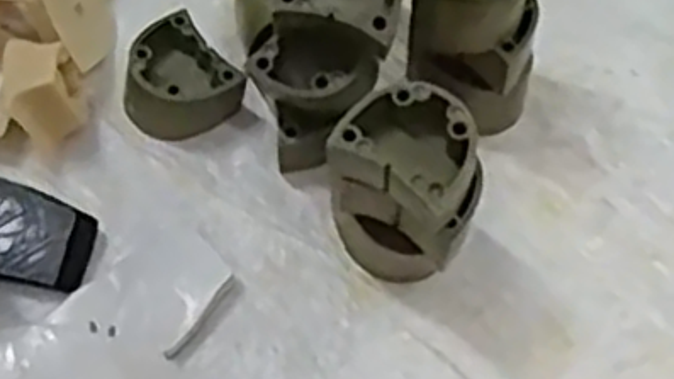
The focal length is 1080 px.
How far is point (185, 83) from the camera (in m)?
0.439
